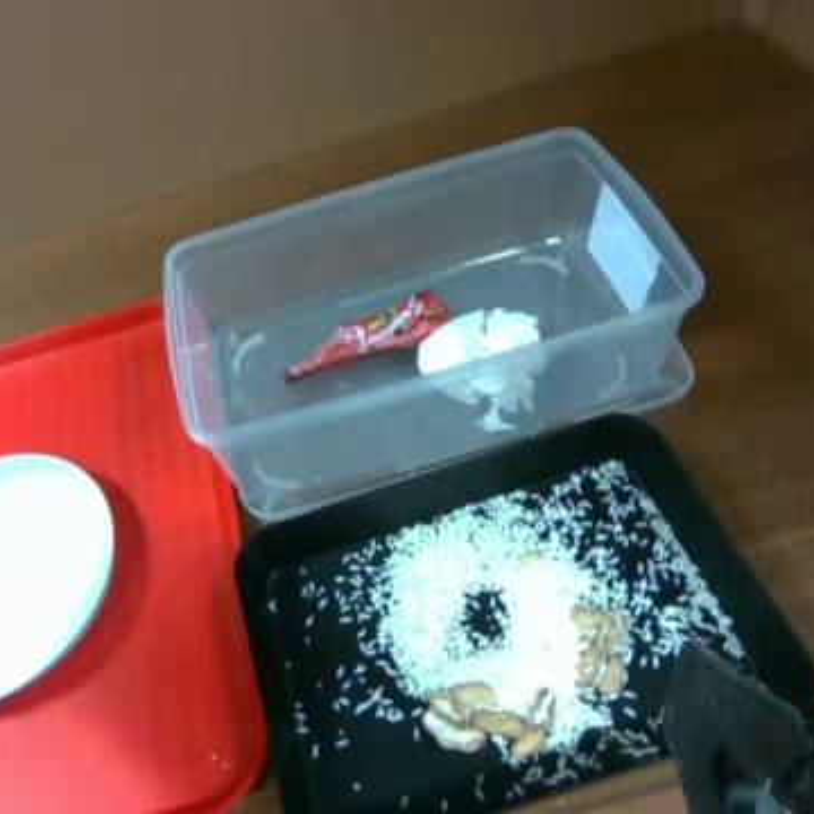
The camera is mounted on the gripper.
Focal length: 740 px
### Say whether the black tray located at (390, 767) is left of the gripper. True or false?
false

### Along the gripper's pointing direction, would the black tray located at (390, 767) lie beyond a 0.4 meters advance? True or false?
false

